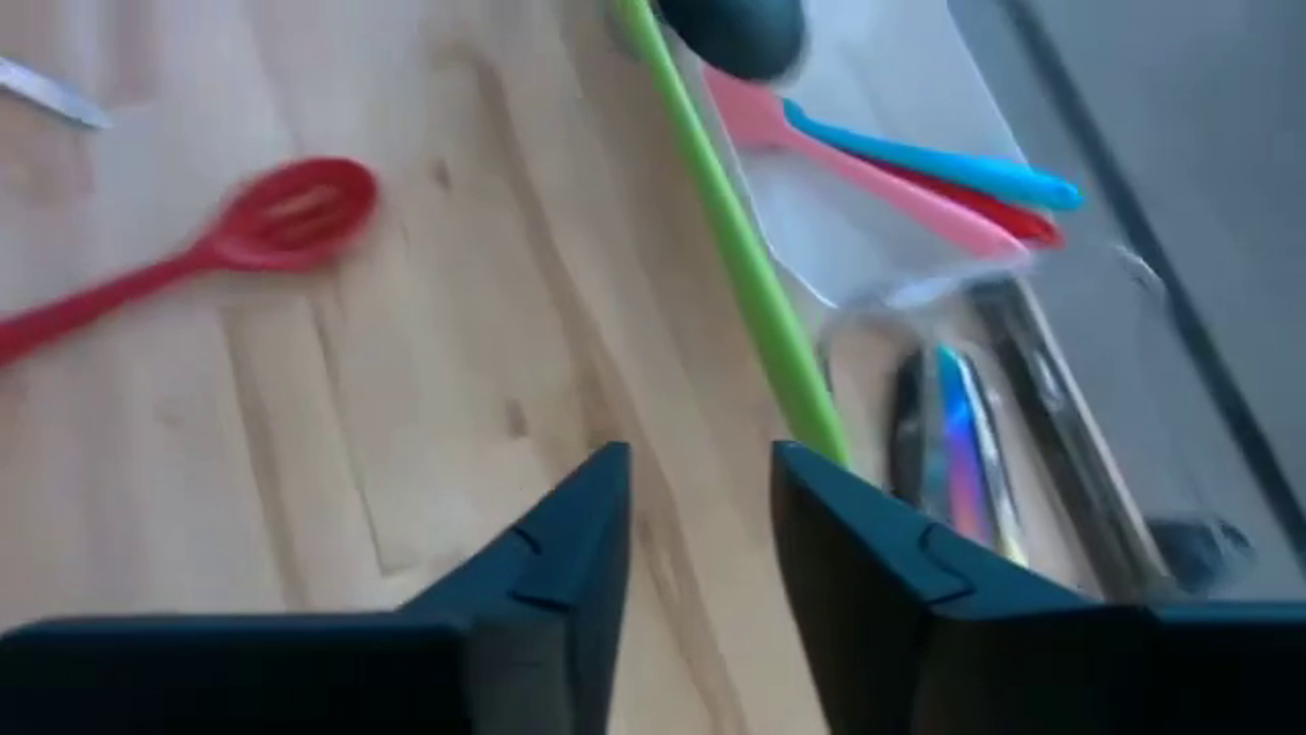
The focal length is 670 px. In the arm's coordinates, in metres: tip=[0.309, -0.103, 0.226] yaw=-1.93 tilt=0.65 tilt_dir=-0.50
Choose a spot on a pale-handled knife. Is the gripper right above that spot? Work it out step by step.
Pale-handled knife: at (47, 92)
Going straight down, the gripper lands at: (621, 531)
Offset right in the image ≈ -0.310 m
Offset up in the image ≈ 0.222 m
Image right, in the arm's axes = (cos(yaw), sin(yaw)) = (cos(-1.93), sin(-1.93)) = (-0.352, -0.936)
Image up, in the arm's axes = (-sin(yaw), cos(yaw)) = (0.936, -0.352)
Move = offset right × image right + offset up × image up = -0.310 × (-0.352, -0.936) + 0.222 × (0.936, -0.352) = (0.317, 0.212) m
Target = tip + move = (0.309, -0.103) + (0.317, 0.212) = (0.626, 0.109) m
Length of the move = √(0.317² + 0.212²) = 0.381 m
Lined up (within 0.02 m)? 0.381 ≥ 0.02, so no
